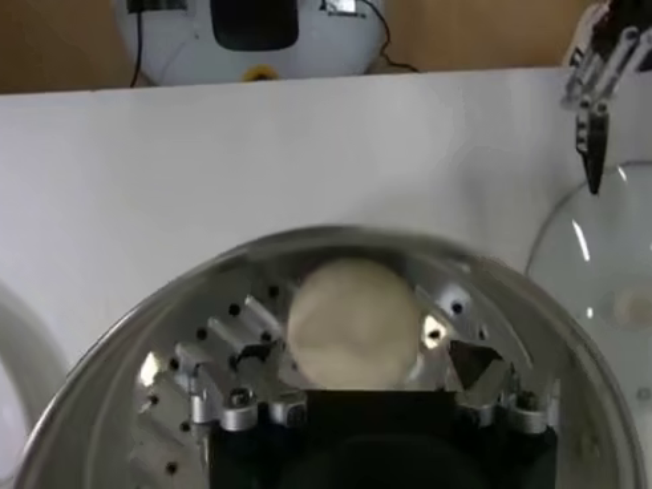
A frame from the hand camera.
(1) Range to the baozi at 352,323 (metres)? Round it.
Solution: Its depth is about 0.23 metres.
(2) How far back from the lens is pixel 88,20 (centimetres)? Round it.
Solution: Somewhere near 104 centimetres.
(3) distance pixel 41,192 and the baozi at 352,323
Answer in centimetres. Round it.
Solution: They're about 31 centimetres apart.
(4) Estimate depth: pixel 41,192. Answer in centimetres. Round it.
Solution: The depth is 38 centimetres.
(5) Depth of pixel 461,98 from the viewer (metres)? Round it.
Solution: Looks like 0.42 metres.
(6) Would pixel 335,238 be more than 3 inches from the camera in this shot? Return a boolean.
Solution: True
